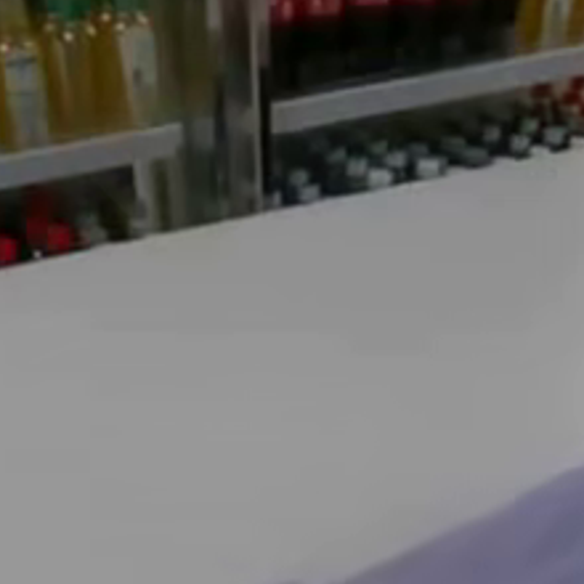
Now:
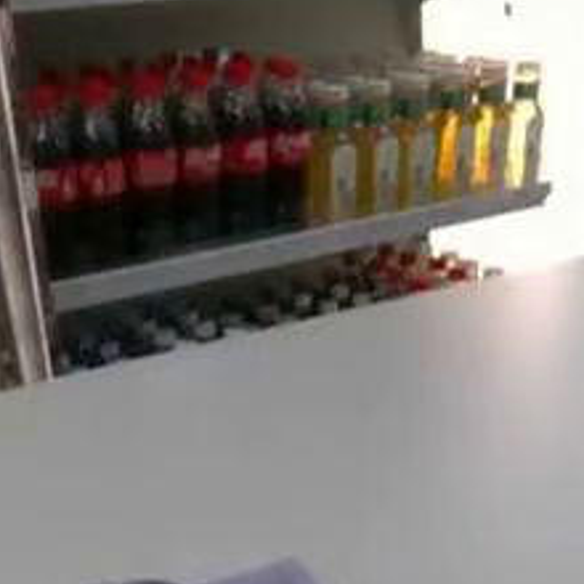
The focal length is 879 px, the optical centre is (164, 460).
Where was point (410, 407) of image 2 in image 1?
out of view
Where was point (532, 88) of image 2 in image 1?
out of view
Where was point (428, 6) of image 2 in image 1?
out of view
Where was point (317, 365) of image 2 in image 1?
out of view
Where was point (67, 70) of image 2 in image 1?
out of view
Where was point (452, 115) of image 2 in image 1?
out of view
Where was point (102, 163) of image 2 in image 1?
out of view
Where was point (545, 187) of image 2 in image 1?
out of view
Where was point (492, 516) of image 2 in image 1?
out of view
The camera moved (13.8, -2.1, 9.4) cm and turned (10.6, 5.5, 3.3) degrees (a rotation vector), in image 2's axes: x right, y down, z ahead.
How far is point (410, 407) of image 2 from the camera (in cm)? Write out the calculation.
Same point in image 1: out of view, so can't triangulate
Depth by eye ≈ 52.2 cm
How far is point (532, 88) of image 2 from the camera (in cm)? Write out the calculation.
Same point in image 1: out of view, so can't triangulate
Depth by eye ≈ 136.2 cm
